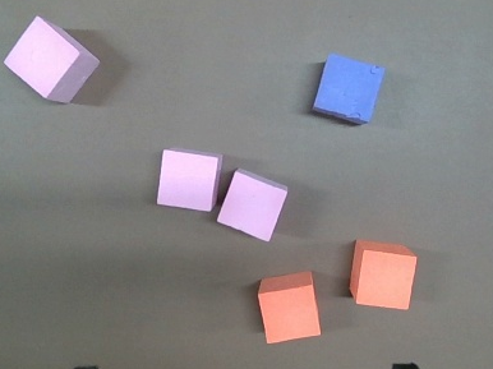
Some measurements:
Query: Would moving the pink foam cube at pixel [190, 174] leftward in the camera view bring it horizontally closer to the pink block at pixel [49, 59]?
Result: Yes
Query: If a crop box centered on the pink block at pixel [49, 59] were slid until it was centered on the pink foam cube at pixel [190, 174], would it slide left or right?
Result: Right
